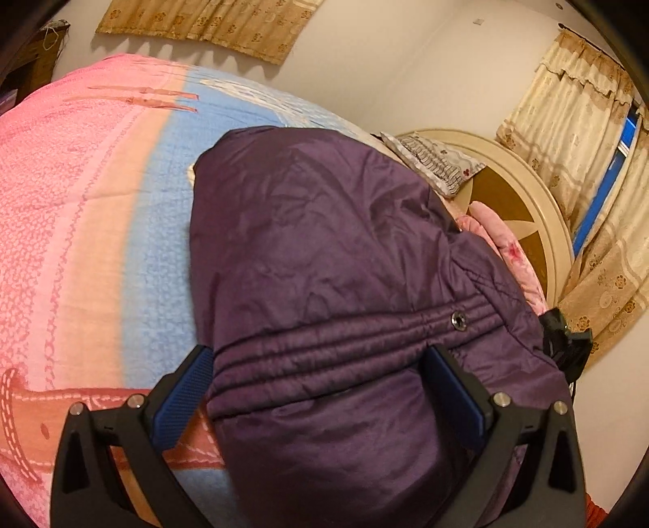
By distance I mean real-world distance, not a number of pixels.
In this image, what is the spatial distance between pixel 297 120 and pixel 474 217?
0.793 m

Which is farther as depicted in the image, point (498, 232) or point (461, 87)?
point (461, 87)

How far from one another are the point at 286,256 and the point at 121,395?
11.5cm

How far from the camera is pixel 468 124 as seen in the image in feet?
3.866

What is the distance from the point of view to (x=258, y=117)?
49.8cm

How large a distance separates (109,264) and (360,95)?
227.1 cm

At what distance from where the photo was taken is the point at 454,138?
126.6cm

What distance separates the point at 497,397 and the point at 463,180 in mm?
1525

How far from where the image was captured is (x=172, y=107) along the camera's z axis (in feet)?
1.115

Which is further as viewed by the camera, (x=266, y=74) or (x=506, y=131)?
(x=266, y=74)

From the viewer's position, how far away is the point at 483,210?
2.751 ft

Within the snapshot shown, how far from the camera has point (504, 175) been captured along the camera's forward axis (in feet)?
3.434

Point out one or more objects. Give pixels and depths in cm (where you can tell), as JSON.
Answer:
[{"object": "patterned pillow", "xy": [435, 161], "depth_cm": 124.6}, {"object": "metal snap", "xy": [460, 320]}, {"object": "round cream headboard", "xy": [522, 203], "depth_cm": 98.1}, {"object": "large dark purple padded jacket", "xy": [324, 259]}, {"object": "pink quilt", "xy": [512, 251], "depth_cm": 71.2}]

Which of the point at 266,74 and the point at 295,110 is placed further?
the point at 266,74

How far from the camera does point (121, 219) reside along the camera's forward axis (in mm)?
157

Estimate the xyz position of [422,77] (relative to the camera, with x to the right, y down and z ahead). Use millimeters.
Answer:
(864, -1575, 1377)

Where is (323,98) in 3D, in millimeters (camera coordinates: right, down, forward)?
(79, -1458, 1681)

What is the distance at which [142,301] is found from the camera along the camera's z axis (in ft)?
0.426
